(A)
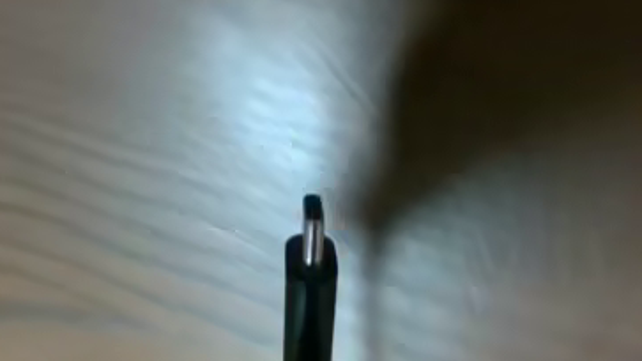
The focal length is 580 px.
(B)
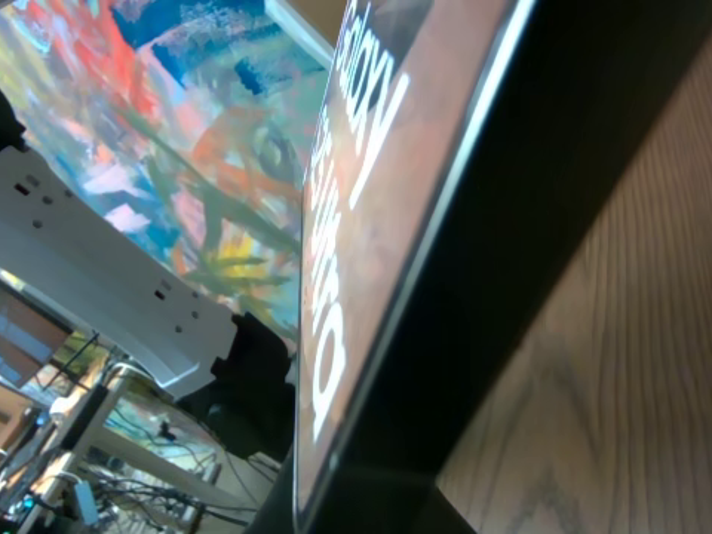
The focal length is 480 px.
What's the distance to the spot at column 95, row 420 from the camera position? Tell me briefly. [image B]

The spot at column 95, row 420 sits about 137.1 centimeters away.

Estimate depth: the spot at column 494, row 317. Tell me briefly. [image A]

Maybe 11.0 centimeters.

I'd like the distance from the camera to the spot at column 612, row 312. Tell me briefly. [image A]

About 10.3 centimeters from the camera.

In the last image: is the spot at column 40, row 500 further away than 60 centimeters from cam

yep

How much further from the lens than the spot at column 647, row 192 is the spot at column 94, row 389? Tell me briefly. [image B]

104.8 centimeters.

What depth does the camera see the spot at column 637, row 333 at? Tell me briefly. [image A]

I'd say 10.4 centimeters.

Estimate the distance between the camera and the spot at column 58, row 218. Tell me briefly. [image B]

29.1 centimeters or so.

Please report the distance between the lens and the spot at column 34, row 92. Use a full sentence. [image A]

The camera is 10.4 centimeters from the spot at column 34, row 92.

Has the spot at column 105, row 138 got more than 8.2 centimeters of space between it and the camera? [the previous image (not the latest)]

yep

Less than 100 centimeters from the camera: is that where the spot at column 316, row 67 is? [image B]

yep

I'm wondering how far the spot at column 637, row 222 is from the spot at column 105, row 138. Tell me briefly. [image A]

Somewhere around 9.3 centimeters.

